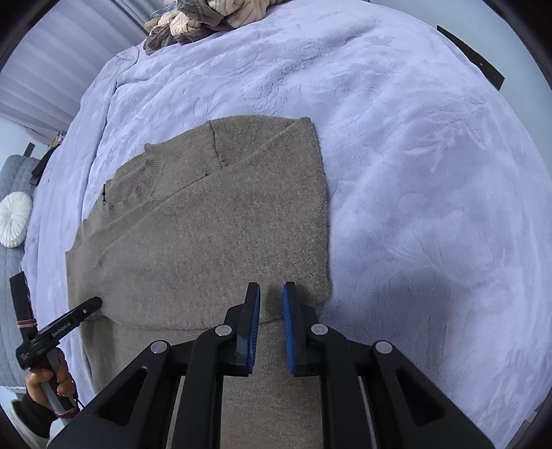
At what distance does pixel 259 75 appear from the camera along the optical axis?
0.602 feet

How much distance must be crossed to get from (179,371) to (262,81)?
0.246m

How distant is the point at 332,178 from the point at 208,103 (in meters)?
0.172

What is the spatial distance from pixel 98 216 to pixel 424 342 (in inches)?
16.10

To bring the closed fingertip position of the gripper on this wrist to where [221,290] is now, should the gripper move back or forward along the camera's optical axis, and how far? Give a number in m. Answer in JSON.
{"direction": "forward", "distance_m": 0.036}

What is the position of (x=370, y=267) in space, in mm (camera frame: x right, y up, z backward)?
(63, -20, -124)

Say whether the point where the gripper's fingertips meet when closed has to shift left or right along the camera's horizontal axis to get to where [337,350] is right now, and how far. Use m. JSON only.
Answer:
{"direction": "right", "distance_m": 0.023}

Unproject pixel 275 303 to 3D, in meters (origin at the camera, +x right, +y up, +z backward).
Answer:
(0.004, -0.047, -0.145)

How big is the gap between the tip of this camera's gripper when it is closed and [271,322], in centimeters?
2.9

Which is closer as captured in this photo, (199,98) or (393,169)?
(393,169)

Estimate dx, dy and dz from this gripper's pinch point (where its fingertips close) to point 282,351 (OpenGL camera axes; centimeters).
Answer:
(0.8, -4.5, -0.6)

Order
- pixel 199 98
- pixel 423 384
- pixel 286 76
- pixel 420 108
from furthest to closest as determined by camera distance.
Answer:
pixel 199 98
pixel 286 76
pixel 420 108
pixel 423 384

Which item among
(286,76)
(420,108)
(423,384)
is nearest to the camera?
(423,384)

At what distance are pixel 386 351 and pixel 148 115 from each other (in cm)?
36.6

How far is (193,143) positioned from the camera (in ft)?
0.647

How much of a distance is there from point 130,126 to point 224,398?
0.389 m

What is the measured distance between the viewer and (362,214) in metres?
0.131

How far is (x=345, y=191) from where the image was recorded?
13.9 cm

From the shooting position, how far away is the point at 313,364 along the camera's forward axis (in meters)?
0.067

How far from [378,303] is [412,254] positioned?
0.122 feet

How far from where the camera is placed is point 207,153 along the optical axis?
0.621 feet

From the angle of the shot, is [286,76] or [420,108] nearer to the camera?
[420,108]

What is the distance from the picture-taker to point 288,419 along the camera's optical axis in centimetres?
11.9

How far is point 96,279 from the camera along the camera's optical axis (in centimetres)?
23.5

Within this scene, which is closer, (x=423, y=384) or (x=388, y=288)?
(x=423, y=384)

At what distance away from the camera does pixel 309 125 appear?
0.158m

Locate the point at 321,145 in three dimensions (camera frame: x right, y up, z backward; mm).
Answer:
(40, 71, -153)
